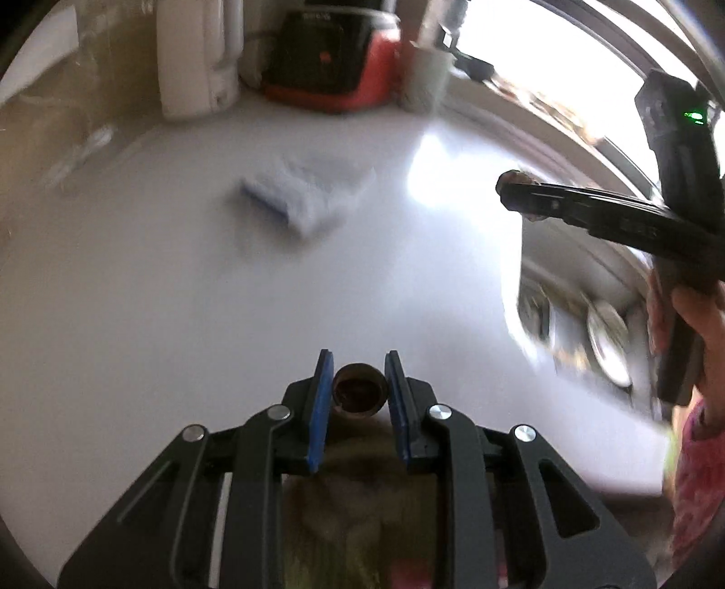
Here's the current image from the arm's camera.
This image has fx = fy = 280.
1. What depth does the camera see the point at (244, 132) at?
315 millimeters
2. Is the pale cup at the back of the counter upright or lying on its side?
The pale cup is standing upright.
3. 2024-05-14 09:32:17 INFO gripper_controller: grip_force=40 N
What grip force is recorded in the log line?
The recorded grip force is 40 N.
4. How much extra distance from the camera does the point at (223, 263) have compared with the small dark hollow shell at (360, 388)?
85 millimeters
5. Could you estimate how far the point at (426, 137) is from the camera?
376 millimeters
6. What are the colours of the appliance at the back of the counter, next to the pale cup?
Red and black.
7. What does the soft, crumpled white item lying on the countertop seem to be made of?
It seems to be made of thin plastic or paper.
